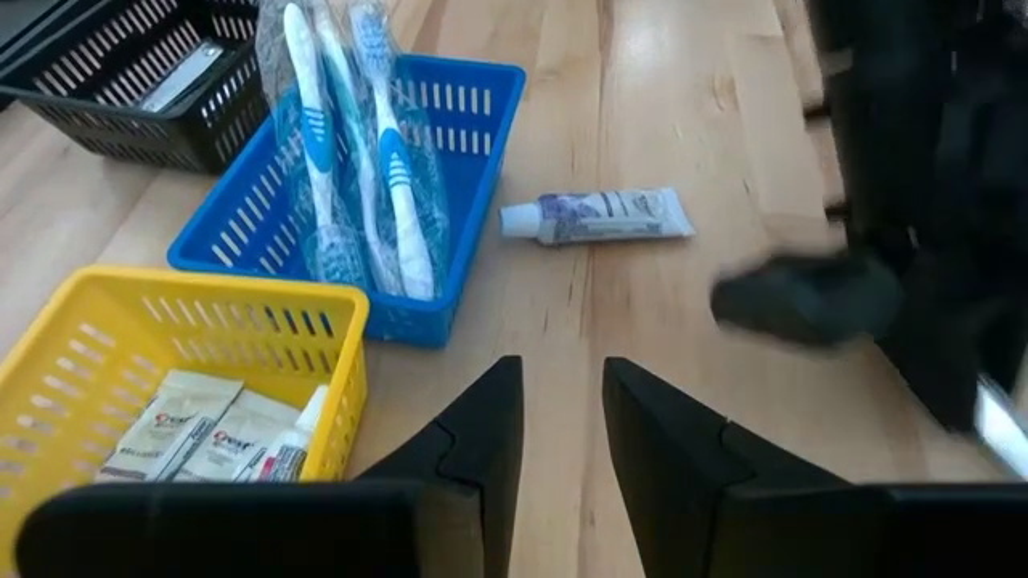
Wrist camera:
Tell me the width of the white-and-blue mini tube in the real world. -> 2.5 cm.
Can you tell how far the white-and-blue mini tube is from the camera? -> 26.0 cm.
